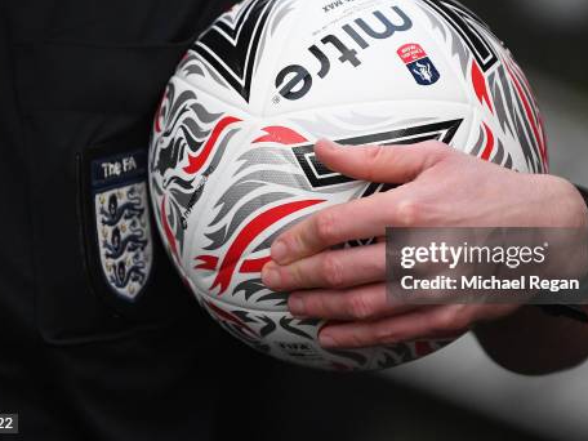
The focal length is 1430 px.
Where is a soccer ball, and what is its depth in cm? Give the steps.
Location: (311, 98)
Edge pixels: (176, 264), (458, 5)
Size in the image = sqrt((458 - 176)**2 + (264 - 5)**2) = 383 px
Real size ~ 20.9 cm
Distance = focal length * real size / size in the image = 1430 * 20.9 / 383 = 78.0 cm
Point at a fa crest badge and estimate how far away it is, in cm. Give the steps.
Location: (123, 221)
Edge pixels: (117, 155), (129, 301)
Size in the image = sqrt((129 - 117)**2 + (301 - 155)**2) = 146 px
Real size ~ 8.5 cm
Distance = focal length * real size / size in the image = 1430 * 8.5 / 146 = 83.3 cm
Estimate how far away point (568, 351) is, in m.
0.89
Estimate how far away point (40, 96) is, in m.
0.82
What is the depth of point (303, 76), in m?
0.77
